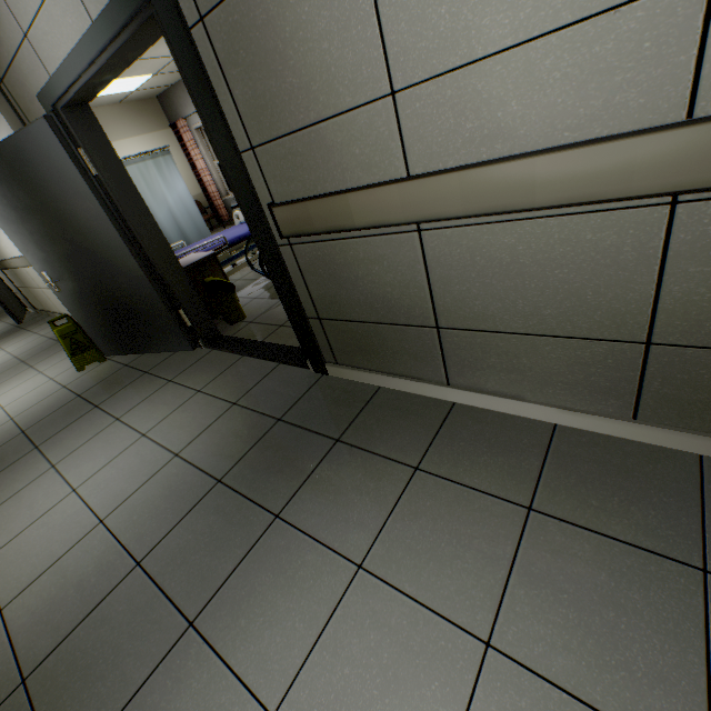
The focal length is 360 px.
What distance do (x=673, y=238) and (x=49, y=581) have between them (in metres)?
2.98

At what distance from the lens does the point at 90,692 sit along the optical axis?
1312 millimetres

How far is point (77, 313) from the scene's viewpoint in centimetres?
380

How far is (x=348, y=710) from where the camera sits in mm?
1071

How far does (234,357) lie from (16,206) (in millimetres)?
2289

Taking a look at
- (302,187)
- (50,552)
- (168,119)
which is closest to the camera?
(302,187)

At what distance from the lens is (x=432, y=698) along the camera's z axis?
3.42 feet

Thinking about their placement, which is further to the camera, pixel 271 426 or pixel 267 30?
pixel 271 426

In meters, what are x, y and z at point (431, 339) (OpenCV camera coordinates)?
(0.39, -0.08, 1.84)

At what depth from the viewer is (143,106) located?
8734mm

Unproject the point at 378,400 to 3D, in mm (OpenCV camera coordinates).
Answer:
(140, 277, 2186)

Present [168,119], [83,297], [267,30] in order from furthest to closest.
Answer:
[168,119], [83,297], [267,30]

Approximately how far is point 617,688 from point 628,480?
69 centimetres

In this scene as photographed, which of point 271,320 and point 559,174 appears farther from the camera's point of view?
point 271,320

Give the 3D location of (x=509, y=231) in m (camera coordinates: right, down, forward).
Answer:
(0.57, -0.46, 1.31)

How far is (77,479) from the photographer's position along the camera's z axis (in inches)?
94.7

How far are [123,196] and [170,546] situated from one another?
2.66 m

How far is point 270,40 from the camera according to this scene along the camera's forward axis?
4.54 feet

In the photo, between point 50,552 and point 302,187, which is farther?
point 50,552

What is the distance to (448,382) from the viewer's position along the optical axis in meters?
1.96

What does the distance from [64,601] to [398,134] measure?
2.51m

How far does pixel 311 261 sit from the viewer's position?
1.99m

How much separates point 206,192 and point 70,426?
8566 millimetres
